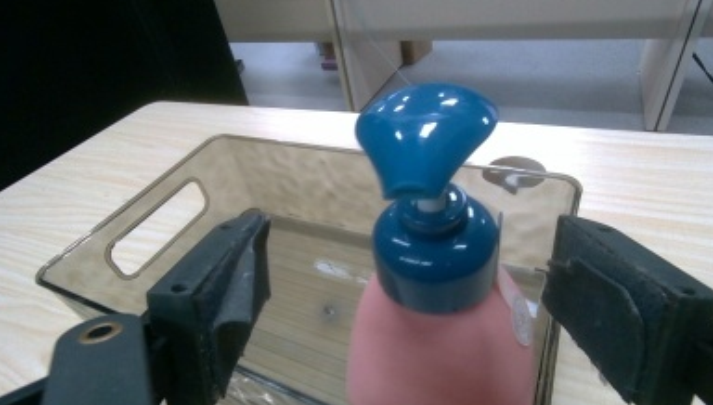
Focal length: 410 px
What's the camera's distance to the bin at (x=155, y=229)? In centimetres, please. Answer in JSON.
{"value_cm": 36.9}
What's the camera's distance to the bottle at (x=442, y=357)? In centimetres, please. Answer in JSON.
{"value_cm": 11.8}
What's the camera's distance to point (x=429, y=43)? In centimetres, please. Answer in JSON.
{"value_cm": 231.2}
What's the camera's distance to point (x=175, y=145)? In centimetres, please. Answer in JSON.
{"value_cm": 49.6}
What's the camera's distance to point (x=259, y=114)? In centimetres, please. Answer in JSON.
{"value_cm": 52.5}
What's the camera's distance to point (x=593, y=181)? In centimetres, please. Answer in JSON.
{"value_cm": 31.6}
